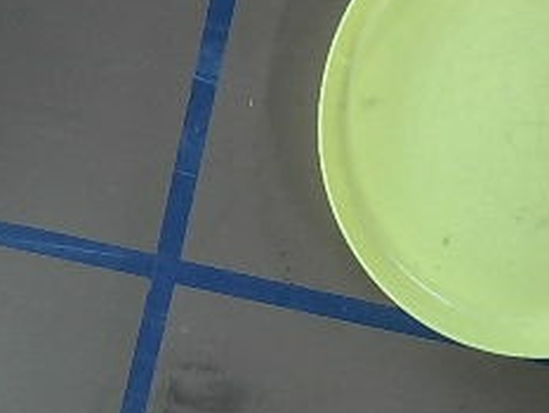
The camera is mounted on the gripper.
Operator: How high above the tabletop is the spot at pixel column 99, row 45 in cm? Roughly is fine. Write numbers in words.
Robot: Zero centimetres
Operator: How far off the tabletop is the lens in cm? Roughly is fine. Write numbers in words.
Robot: Forty-four centimetres
